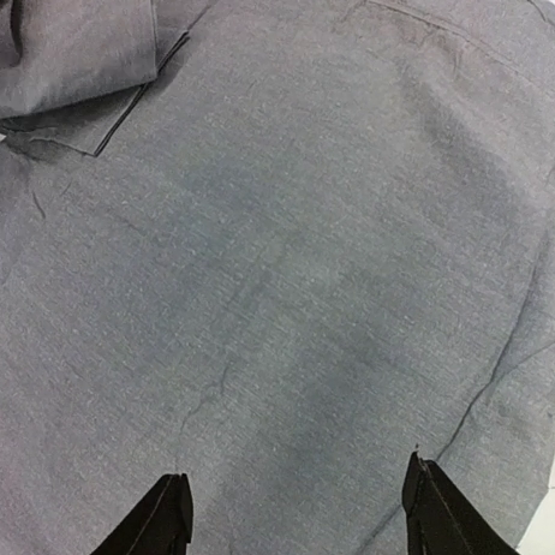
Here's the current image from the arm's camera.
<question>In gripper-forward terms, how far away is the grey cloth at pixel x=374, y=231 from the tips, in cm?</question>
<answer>13.1 centimetres</answer>
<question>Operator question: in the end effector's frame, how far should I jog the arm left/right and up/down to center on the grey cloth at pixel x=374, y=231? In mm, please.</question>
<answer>right 45 millimetres, up 24 millimetres</answer>
